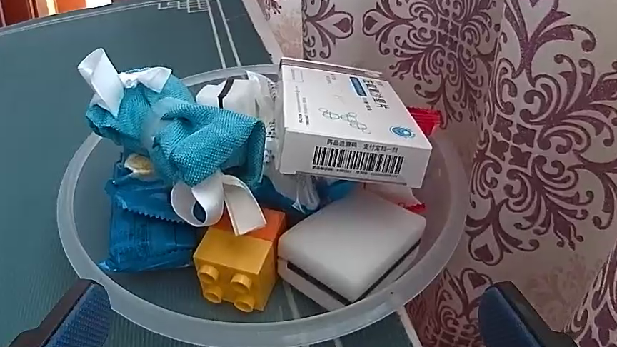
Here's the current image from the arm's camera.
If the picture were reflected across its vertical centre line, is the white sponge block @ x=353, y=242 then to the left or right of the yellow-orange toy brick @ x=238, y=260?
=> left
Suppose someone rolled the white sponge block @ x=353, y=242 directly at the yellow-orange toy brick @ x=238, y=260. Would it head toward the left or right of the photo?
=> left
